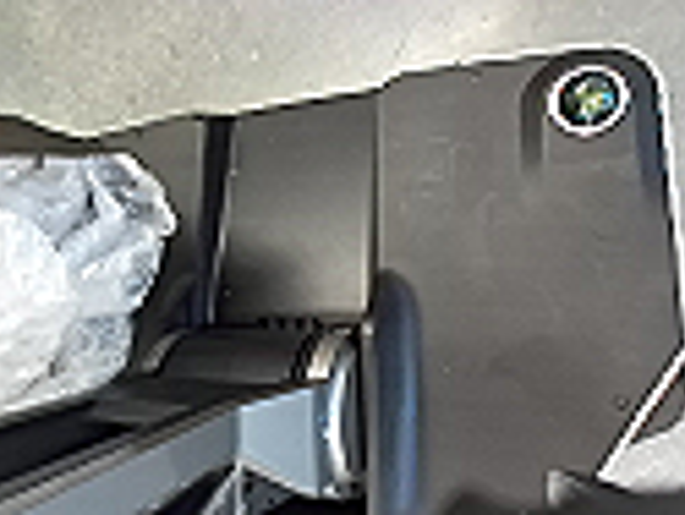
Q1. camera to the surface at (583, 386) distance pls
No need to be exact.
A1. Approx. 36cm

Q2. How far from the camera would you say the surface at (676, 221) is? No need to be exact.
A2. Approx. 36cm

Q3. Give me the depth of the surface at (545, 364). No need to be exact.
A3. Approx. 37cm

